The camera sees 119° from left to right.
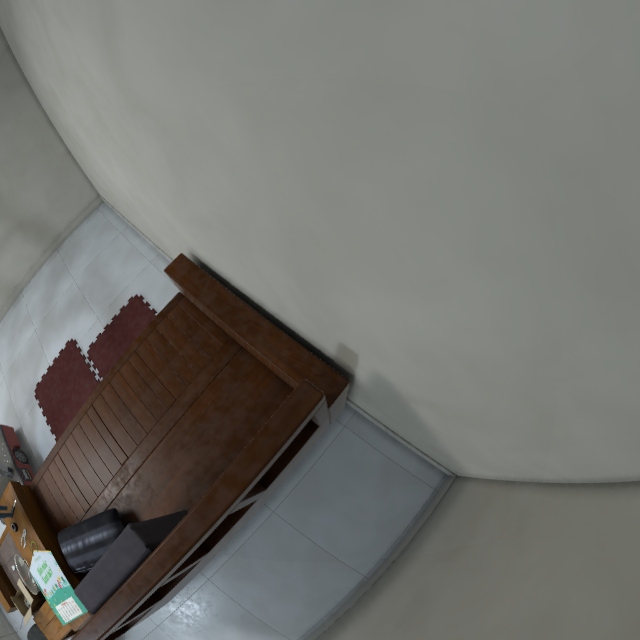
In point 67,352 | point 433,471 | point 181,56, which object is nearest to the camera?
point 181,56

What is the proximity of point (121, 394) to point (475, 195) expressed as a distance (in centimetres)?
149.0

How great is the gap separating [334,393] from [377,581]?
3.274 ft

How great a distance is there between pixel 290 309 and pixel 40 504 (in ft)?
5.589

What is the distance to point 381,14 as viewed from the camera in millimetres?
154

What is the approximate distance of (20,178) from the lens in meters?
1.495

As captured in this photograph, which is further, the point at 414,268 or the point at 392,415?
the point at 392,415

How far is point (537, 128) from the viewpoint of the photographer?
157 mm

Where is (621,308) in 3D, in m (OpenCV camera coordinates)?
(0.294, -0.011, 0.198)

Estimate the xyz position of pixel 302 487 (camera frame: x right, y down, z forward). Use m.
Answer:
(-0.086, 0.825, 1.365)

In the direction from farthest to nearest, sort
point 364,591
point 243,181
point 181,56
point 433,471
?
point 433,471, point 364,591, point 243,181, point 181,56

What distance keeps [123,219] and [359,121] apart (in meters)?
2.705

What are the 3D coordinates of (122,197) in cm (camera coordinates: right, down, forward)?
(-120.3, -74.6, 151.0)

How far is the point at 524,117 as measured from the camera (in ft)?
0.519

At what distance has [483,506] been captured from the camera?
0.844m

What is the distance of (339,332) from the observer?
801 millimetres

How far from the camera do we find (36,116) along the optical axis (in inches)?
51.37

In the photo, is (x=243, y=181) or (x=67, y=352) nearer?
(x=243, y=181)

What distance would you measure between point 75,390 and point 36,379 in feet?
1.760

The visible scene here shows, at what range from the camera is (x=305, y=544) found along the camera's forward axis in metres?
1.236

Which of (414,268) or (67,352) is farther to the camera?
(67,352)

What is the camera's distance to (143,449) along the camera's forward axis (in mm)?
1084

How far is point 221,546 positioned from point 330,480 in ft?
2.045
